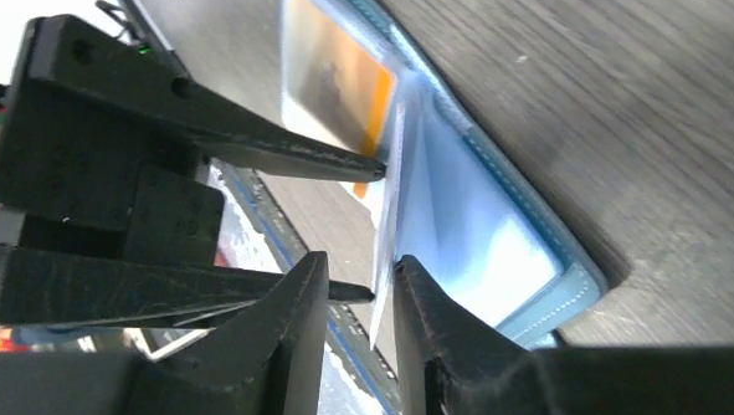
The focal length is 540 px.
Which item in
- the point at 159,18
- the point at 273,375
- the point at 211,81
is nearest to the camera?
the point at 273,375

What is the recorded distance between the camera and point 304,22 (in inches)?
7.94

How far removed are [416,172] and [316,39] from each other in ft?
0.216

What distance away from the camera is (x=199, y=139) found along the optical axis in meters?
0.187

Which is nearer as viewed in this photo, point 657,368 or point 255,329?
point 657,368

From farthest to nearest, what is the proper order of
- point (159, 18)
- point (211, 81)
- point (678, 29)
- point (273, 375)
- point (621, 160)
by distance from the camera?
point (159, 18)
point (211, 81)
point (621, 160)
point (678, 29)
point (273, 375)

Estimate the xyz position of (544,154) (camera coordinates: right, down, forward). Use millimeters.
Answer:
(46, -14, 138)

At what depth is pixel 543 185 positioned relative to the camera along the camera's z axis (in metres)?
0.144

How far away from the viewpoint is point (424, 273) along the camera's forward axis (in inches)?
4.84

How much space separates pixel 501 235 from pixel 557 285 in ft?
0.068

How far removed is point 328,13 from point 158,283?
106 millimetres

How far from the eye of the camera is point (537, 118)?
0.441 ft

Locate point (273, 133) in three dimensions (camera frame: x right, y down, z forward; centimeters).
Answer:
(-3.3, -2.6, 19.1)

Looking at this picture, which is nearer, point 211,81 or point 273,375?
point 273,375

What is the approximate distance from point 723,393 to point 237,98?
37.8 centimetres

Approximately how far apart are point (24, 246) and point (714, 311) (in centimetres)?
18.2

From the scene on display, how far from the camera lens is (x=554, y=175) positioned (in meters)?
0.139

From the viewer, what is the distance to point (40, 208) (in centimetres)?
16.0

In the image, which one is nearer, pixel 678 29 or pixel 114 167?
pixel 678 29

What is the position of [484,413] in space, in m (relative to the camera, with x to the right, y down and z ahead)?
(0.010, 0.017, 0.046)

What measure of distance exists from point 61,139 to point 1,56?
29.80 inches

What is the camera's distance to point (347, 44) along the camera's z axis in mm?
183

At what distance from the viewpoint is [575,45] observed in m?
0.114
